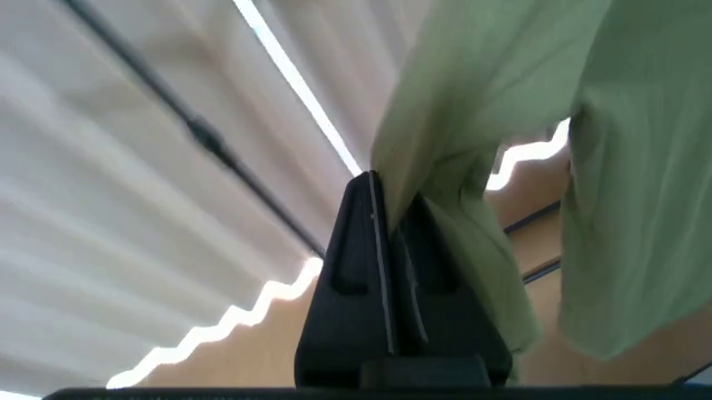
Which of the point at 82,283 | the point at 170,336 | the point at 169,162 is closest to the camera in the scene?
the point at 169,162

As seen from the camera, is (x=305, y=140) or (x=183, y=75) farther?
(x=305, y=140)

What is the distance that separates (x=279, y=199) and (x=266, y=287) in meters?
0.415

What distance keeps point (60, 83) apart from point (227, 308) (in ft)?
2.777

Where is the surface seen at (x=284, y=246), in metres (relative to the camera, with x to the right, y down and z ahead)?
(-0.211, 0.142, 1.125)

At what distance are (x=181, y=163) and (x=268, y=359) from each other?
0.785 metres

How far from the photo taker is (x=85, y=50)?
62.8cm

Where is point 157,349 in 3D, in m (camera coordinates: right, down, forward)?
(-0.715, 0.548, 1.324)

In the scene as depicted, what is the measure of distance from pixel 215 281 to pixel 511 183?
3.243ft

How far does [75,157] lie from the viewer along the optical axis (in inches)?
29.93

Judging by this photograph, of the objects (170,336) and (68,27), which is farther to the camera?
(170,336)

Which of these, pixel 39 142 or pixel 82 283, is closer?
pixel 39 142

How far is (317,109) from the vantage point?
2.735ft

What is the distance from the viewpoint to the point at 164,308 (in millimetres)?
1168

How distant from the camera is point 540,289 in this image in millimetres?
1016

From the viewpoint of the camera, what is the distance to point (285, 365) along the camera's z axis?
1.232 metres

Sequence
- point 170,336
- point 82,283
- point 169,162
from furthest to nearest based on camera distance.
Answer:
point 170,336, point 82,283, point 169,162

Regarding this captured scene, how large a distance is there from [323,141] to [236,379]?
0.928 m

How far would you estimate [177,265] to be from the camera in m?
1.048

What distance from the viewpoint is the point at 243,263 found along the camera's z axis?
3.722 feet

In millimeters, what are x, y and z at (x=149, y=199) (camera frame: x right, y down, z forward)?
(-493, -2, 881)

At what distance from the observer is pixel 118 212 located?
87.9 cm

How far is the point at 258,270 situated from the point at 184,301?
260 mm
